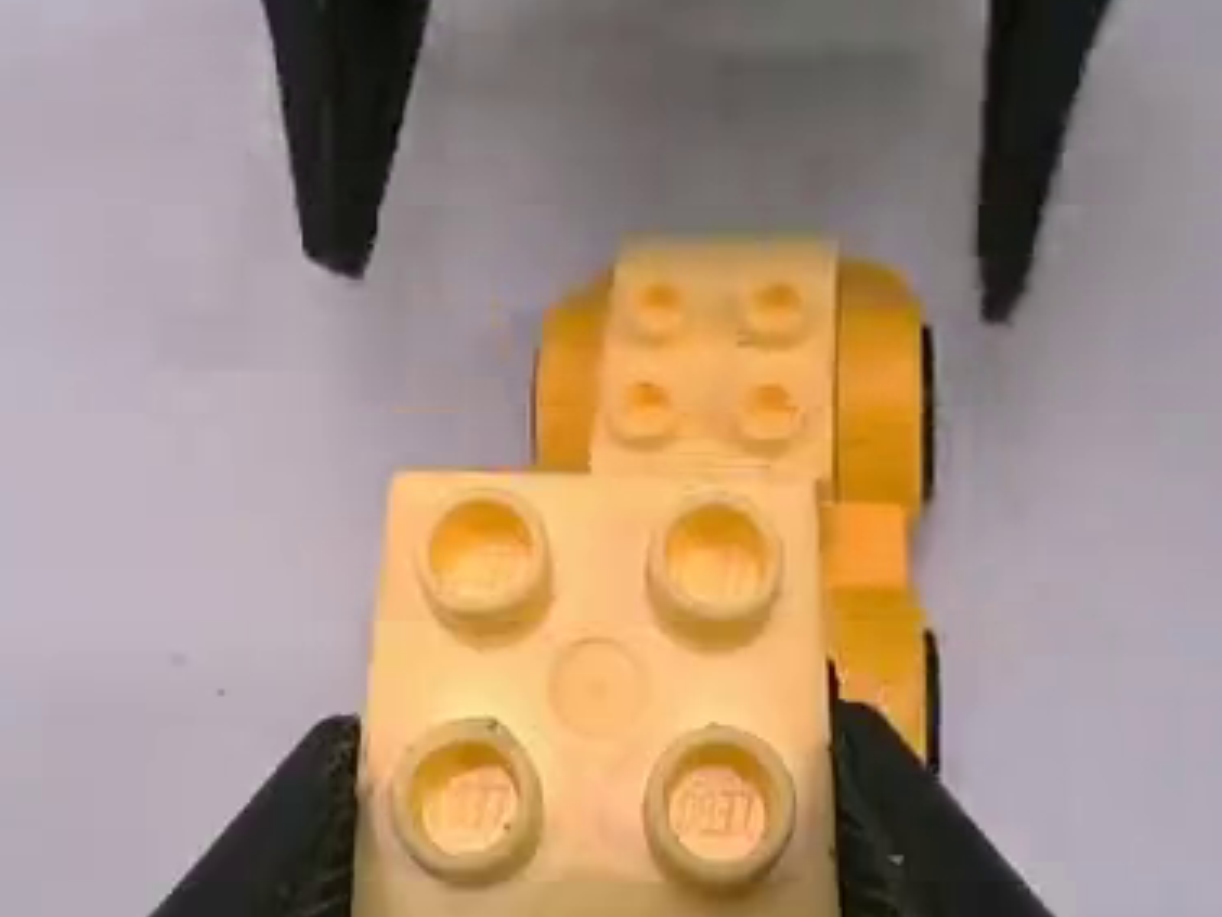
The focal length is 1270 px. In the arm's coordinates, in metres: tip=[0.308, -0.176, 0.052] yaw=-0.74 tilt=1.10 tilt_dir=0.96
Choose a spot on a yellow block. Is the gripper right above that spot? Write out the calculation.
Yellow block: at (596, 834)
Where the gripper would land: (596, 782)
Gap right in the picture ~ 0.003 m
Gap up in the picture ~ -0.007 m
Picture right, in the arm's axes = (cos(yaw), sin(yaw)) = (cos(-0.74), sin(-0.74)) = (0.738, -0.674)
Picture up, in the arm's axes = (-sin(yaw), cos(yaw)) = (0.674, 0.738)
Move = gap right * picture right + gap up * picture up = 0.003 * (0.738, -0.674) + (-0.007) * (0.674, 0.738) = (-0.003, -0.007) m
Target = tip + move = (0.308, -0.176) + (-0.003, -0.007) = (0.305, -0.183) m
Distance to move = sqrt((-0.003)**2 + (-0.007)**2) = 0.008 m
Lined up (within 0.02 m)? 0.008 < 0.02, so yes
